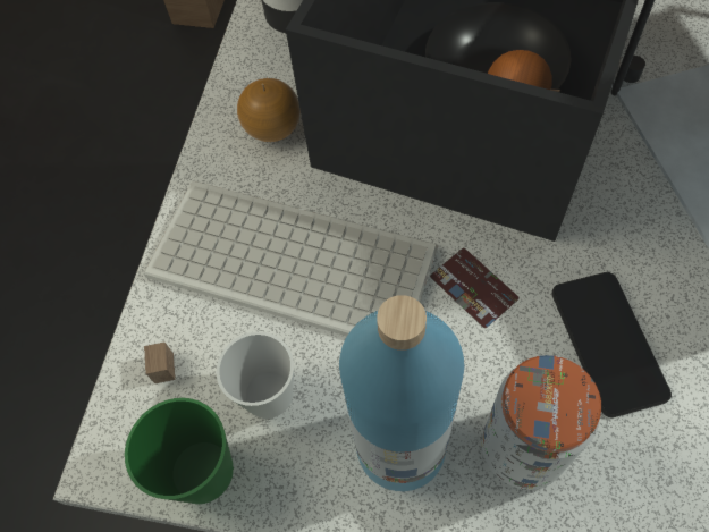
Has the point at (379,169) got more than 400 mm of space between it and the camera?

Yep

Which one is farther, camera-wise: the cup at (179,453) or the cap at (635,69)?

cap

Determine whether the point at (370,315) is located at a distance greater than 790 mm from the camera.

Nope

What's the depth to the point at (179,458)? Use mm. No need to be exact. Leave out the unit.

719

Depth to the phone at (610,344), please. Use mm. No need to be exact. Leave out the unit.

745

